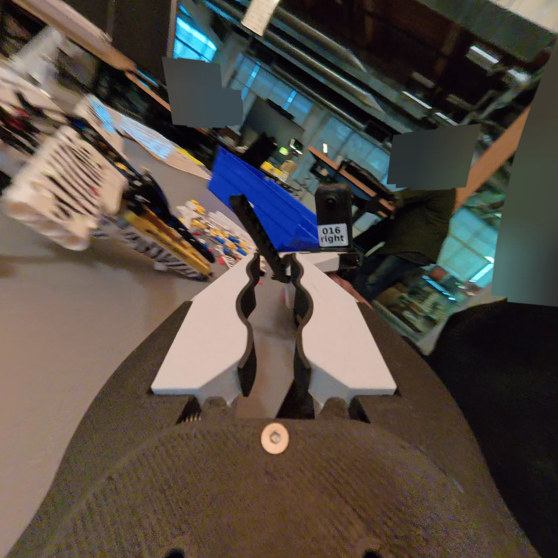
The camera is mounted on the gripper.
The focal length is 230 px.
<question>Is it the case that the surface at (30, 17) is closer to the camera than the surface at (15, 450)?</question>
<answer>No.</answer>
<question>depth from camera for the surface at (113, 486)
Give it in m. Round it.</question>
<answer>The depth is 0.04 metres.</answer>
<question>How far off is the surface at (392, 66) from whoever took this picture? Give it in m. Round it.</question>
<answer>It's about 3.85 metres away.</answer>
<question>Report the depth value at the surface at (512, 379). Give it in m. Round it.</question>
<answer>It's about 0.20 metres away.</answer>
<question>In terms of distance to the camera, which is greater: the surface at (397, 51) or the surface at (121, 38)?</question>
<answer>Probably the surface at (397, 51).</answer>
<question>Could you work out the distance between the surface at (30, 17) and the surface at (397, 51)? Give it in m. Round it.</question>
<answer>That's roughly 4.82 metres.</answer>
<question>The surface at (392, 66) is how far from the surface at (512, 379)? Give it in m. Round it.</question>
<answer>Roughly 5.37 metres.</answer>
